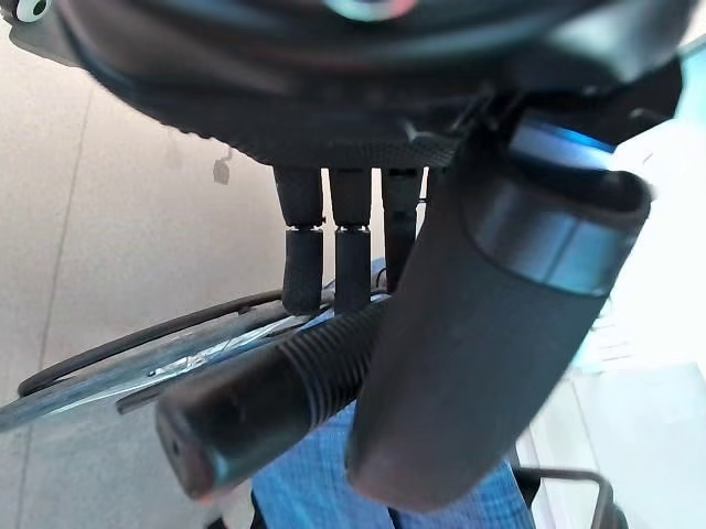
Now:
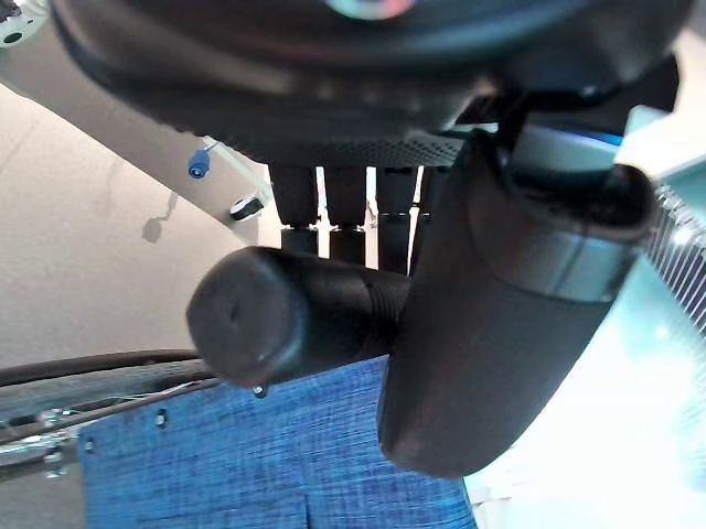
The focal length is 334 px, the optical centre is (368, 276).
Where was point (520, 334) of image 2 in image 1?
on the gripper
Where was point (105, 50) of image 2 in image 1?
on the gripper
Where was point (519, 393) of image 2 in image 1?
on the gripper
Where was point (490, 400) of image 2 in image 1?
on the gripper
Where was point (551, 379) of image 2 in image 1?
on the gripper
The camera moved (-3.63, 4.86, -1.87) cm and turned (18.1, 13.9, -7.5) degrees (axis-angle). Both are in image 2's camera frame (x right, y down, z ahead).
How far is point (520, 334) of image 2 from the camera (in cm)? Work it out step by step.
Match in image 1: it moves with the camera, so can't triangulate
Depth by eye: about 6.0 cm
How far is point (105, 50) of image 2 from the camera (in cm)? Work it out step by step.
Match in image 1: it moves with the camera, so can't triangulate
Depth by eye: about 4.1 cm
